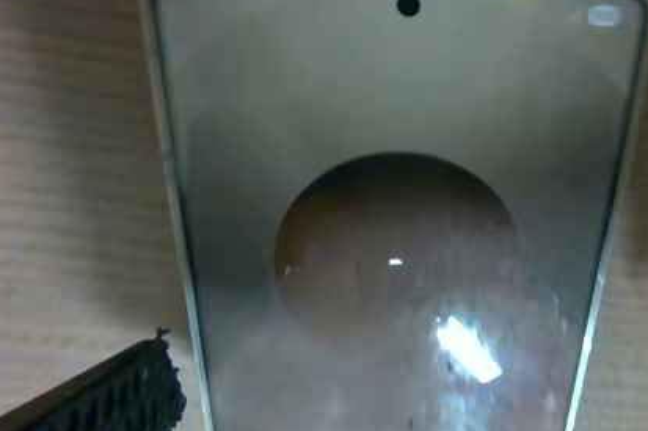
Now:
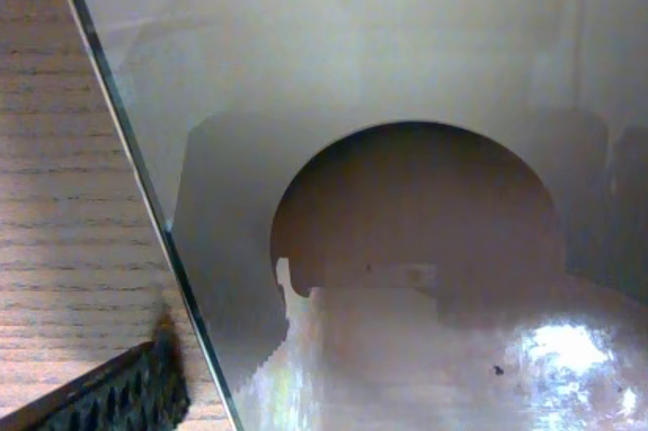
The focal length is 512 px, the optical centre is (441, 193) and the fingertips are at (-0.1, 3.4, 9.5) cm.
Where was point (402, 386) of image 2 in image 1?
[365, 373]
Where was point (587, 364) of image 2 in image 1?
[521, 370]
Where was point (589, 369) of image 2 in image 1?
[521, 374]
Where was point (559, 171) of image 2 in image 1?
[526, 210]
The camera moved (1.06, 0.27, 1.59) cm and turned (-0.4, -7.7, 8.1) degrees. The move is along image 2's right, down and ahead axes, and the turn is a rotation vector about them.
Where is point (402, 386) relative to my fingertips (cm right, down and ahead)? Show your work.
Match in image 1: (365, 373)
Lens distortion: small
Without the rotation = (365, 373) rotated by (0.4, 7.7, -8.1) degrees = (460, 372)
Disparity in x = 460 - 402 = 58 px
Pixels from centre = 460 - 441 = 19 px
Depth = (focal length × move right - pixels from centre × move ahead) / disparity = (512 × 1.06 - 19 × 1.59) / 58 = (542.72 - 30.21) / 58 = 512.51 / 58 = 8.8 cm
Right of the camera = (x - centre x) × depth / focal length = (402 - 441) × 8.8 / 512 = -0.7 cm
Down from the camera = (y - centre y) × depth / focal length = (386 - 193) × 8.8 / 512 = 3.3 cm
From the fingertips = (right, down, depth) - fingertips = (-0.7, 3.3, 8.8) - (-0.1, 3.4, 9.5) = (-0.6, -0.1, -0.7) cm
Would the fingertips close on that exact spot? yes
